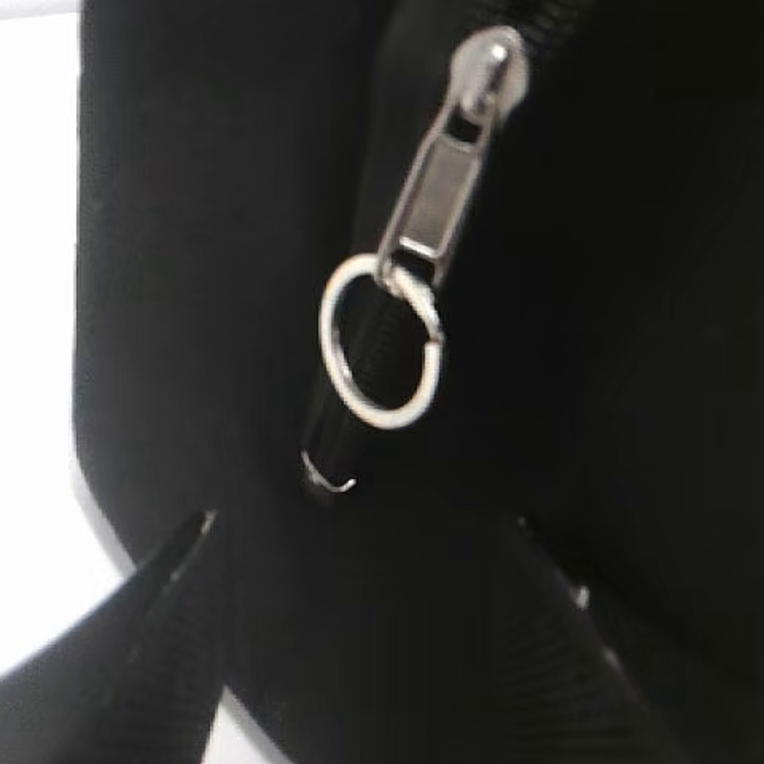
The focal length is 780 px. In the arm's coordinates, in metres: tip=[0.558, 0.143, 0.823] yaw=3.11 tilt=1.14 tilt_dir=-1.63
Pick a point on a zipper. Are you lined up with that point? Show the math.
Zipper: at (436, 199)
Where the gripper would land if lowered vertically: (354, 641)
Gap right in the image ≈ 0.004 m
Gap up in the image ≈ 0.023 m
Image right, in the arm's axes = (cos(yaw), sin(yaw)) = (cos(3.11), sin(3.11)) = (-1.000, 0.032)
Image up, in the arm's axes = (-sin(yaw), cos(yaw)) = (-0.032, -1.000)
Move = gap right × image right + gap up × image up = 0.004 × (-1.000, 0.032) + 0.023 × (-0.032, -1.000) = (-0.005, -0.023) m
New position = tip + move = (0.558, 0.143) + (-0.005, -0.023) = (0.553, 0.120) m
Distance to move = √((-0.005)² + (-0.023)²) = 0.024 m
Lined up (within 0.02 m)? 0.024 ≥ 0.02, so no
